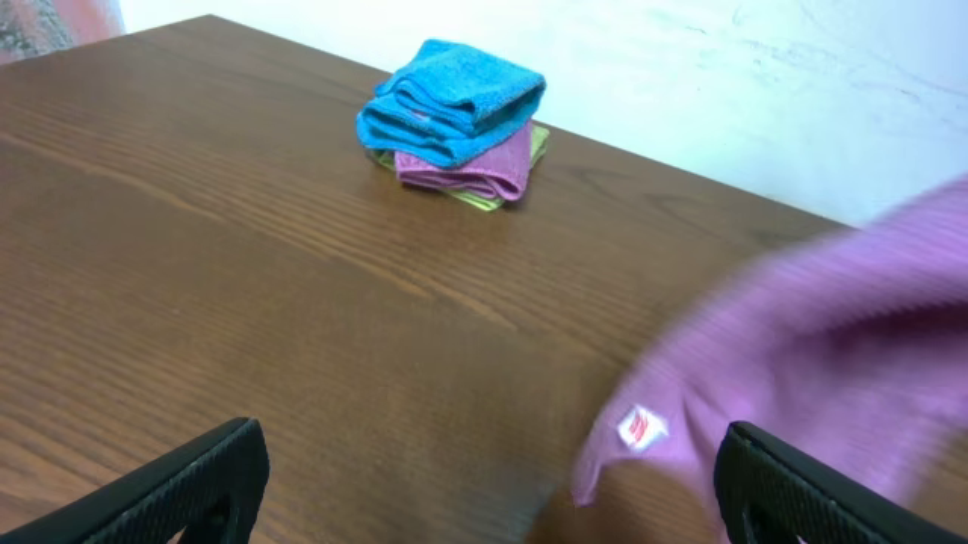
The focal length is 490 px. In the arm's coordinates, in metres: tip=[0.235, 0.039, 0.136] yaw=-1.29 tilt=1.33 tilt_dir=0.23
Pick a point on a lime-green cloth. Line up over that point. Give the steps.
Lime-green cloth: pixel (381, 156)
Going straight down, the gripper lands: below the image
Gap right in the image ≈ -0.068 m
Gap up in the image ≈ 0.343 m
Image right, in the arm's axes = (cos(yaw), sin(yaw)) = (cos(-1.29), sin(-1.29)) = (0.277, -0.961)
Image up, in the arm's axes = (-sin(yaw), cos(yaw)) = (0.961, 0.277)
Move = gap right × image right + gap up × image up = -0.068 × (0.277, -0.961) + 0.343 × (0.961, 0.277) = (0.311, 0.160) m
New position = tip + move = (0.235, 0.039) + (0.311, 0.160) = (0.546, 0.199) m
Length of the move = √(0.311² + 0.160²) = 0.350 m
Lined up to begin with (within 0.02 m)? 0.350 ≥ 0.02, so no
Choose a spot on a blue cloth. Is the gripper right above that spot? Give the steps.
Blue cloth: pixel (459, 98)
Going straight down, the gripper lands: below the image
Gap right in the image ≈ -0.011 m
Gap up in the image ≈ 0.331 m
Image right, in the arm's axes = (cos(yaw), sin(yaw)) = (cos(-1.29), sin(-1.29)) = (0.277, -0.961)
Image up, in the arm's axes = (-sin(yaw), cos(yaw)) = (0.961, 0.277)
Move = gap right × image right + gap up × image up = -0.011 × (0.277, -0.961) + 0.331 × (0.961, 0.277) = (0.315, 0.102) m
New position = tip + move = (0.235, 0.039) + (0.315, 0.102) = (0.550, 0.141) m
Length of the move = √(0.315² + 0.102²) = 0.331 m
Lined up (within 0.02 m)? 0.331 ≥ 0.02, so no
